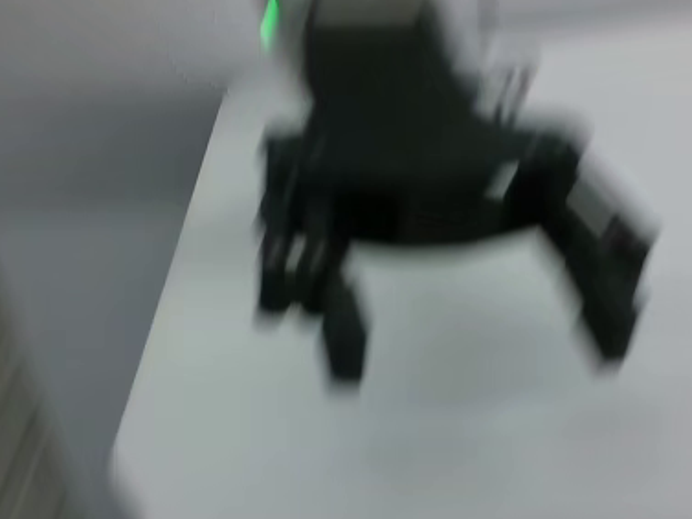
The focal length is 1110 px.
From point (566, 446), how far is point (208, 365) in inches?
7.00

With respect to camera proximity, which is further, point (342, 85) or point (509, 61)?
point (509, 61)

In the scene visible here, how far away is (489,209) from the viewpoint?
1.201 feet

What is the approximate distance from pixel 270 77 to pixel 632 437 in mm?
470

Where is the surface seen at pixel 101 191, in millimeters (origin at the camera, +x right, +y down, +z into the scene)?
(-190, -53, 876)

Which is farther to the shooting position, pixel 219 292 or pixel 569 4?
pixel 569 4

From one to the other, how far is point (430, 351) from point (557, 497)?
0.112 m

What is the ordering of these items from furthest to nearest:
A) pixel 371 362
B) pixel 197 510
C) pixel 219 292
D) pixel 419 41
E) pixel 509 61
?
1. pixel 509 61
2. pixel 219 292
3. pixel 371 362
4. pixel 197 510
5. pixel 419 41

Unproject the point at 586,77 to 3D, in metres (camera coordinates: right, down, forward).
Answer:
(0.160, -0.121, 0.745)

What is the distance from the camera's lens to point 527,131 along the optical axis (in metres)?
0.360

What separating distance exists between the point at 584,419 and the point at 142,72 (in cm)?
49.1

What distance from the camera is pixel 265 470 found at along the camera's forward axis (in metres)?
0.457

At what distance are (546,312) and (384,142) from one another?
0.202 m

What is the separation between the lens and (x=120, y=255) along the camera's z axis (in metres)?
0.901

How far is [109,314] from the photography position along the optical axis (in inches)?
36.50

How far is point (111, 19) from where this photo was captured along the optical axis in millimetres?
808

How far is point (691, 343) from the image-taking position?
0.487 meters

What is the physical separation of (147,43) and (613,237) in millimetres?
536

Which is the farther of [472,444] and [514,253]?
[514,253]

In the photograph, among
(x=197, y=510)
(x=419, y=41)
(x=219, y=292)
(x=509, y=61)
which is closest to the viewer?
(x=419, y=41)

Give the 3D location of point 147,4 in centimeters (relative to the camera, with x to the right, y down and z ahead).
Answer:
(-14.0, -18.0, 80.2)

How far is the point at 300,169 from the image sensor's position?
349 mm

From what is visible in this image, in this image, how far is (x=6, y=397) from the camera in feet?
6.094
